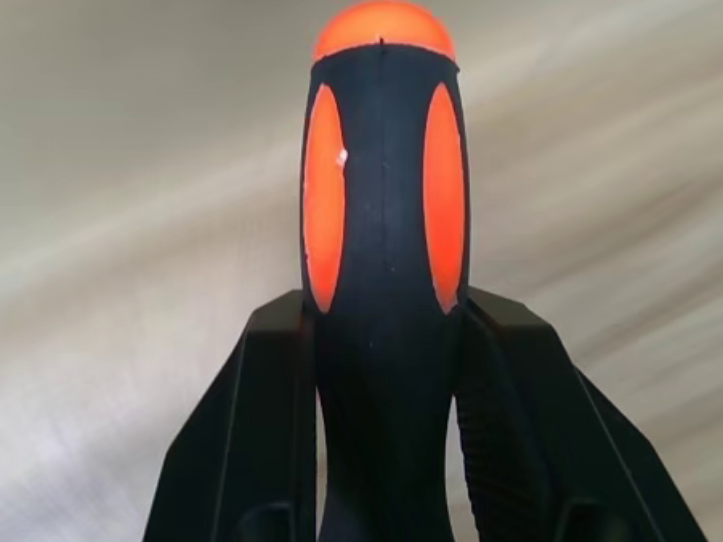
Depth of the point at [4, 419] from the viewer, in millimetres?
149 millimetres
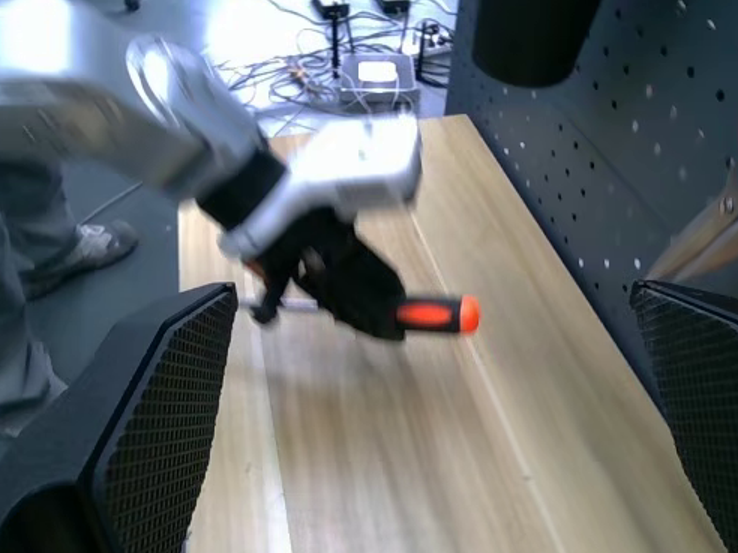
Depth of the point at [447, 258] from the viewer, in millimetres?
468 millimetres
